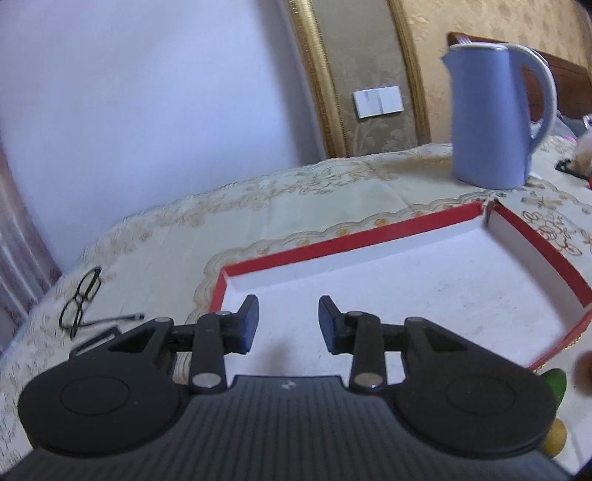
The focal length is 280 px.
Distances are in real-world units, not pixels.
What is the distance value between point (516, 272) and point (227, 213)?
45.6 centimetres

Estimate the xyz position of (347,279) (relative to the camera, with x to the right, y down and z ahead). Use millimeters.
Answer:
(58, 45, 264)

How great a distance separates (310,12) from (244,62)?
269mm

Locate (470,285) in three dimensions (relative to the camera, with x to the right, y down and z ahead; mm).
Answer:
(167, 48, 210)

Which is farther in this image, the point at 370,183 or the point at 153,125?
the point at 153,125

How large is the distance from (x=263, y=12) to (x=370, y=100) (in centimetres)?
46.7

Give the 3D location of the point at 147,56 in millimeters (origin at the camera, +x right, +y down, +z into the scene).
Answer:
(-461, -578, 677)

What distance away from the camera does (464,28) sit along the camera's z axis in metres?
0.73

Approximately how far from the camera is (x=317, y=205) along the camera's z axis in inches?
17.04

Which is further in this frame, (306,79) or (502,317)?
(306,79)

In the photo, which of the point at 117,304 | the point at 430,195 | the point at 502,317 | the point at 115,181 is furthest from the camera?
the point at 115,181

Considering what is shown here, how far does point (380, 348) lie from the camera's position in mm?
74

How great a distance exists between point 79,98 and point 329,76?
2.813ft

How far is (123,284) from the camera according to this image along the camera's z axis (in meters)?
0.37

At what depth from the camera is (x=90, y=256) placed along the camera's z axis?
514mm

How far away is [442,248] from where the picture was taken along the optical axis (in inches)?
10.30

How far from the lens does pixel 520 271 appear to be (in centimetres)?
19.8

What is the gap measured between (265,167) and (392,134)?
1.491 feet

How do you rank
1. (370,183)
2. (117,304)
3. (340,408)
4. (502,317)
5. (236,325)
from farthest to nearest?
(370,183) → (117,304) → (502,317) → (236,325) → (340,408)

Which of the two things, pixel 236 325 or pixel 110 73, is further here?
pixel 110 73

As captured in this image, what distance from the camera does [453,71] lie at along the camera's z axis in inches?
12.73

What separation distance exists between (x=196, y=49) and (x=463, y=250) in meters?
0.90

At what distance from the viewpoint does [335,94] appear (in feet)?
2.52
